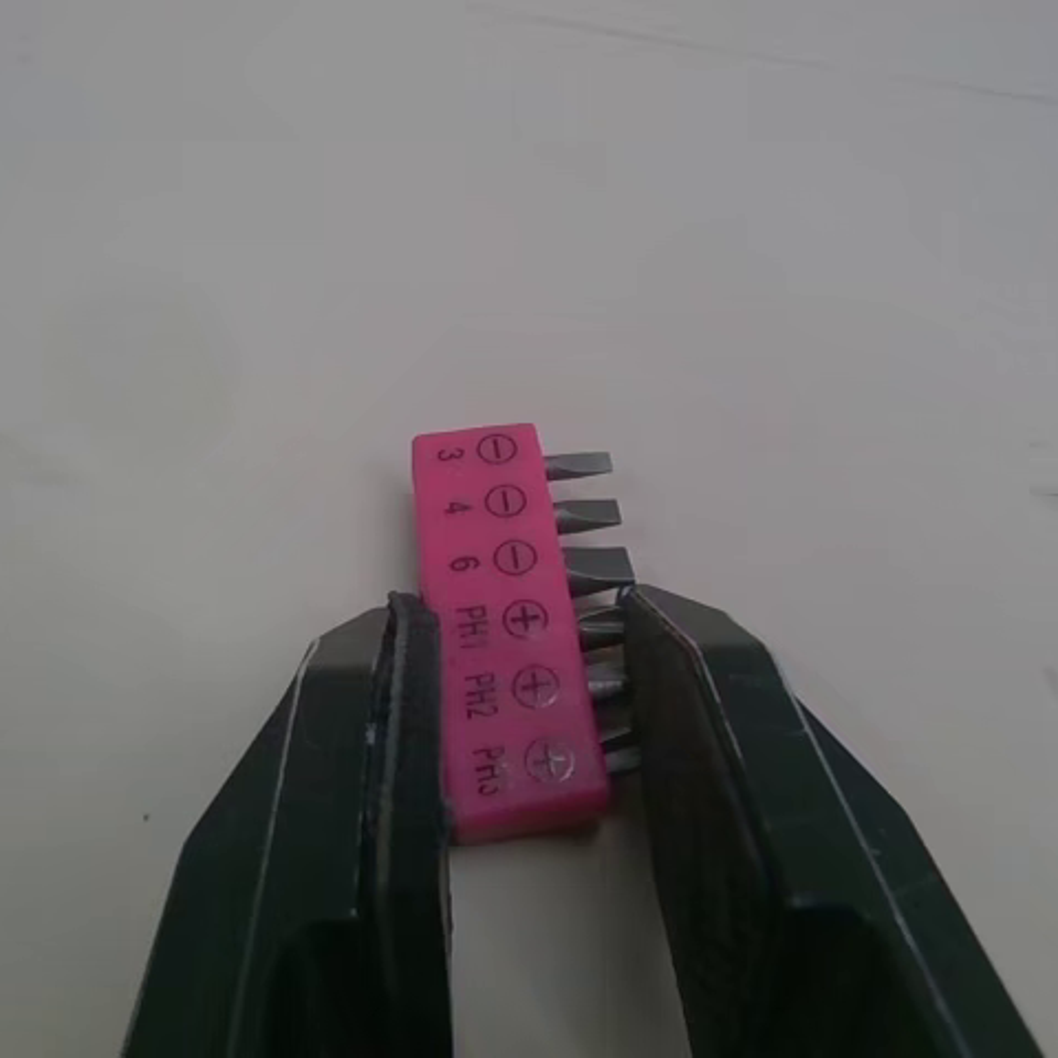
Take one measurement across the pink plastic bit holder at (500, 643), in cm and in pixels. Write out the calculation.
Real size ≈ 4.7 cm
Edge pixels: (460, 429), (535, 830)
Size in pixels = √((535 − 460)² + (830 − 429)²) = 408 px
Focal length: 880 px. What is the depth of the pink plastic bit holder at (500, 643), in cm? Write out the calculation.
Depth = focal length × real size ÷ size in pixels = 880 × 4.7 ÷ 408 = 10.1 cm
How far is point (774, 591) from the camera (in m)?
0.108
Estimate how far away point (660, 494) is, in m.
0.116
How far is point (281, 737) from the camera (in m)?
0.069
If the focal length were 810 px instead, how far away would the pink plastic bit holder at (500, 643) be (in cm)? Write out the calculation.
Depth = focal length × real size ÷ size in pixels = 810 × 4.7 ÷ 408 = 9.3 cm
